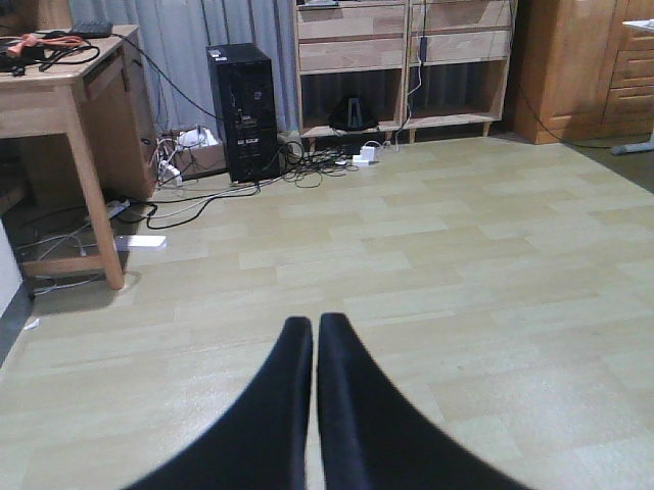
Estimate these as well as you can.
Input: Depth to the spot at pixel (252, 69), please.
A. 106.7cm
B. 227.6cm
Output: B.
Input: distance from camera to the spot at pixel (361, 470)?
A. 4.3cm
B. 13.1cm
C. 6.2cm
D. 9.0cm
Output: C.
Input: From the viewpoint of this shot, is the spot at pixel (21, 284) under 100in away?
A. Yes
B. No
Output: A.
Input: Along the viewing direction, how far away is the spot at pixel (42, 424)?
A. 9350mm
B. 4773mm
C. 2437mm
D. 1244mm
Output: D.
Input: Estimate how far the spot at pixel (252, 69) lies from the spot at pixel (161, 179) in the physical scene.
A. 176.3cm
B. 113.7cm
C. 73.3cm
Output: C.
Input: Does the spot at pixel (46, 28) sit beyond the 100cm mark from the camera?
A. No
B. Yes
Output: B.
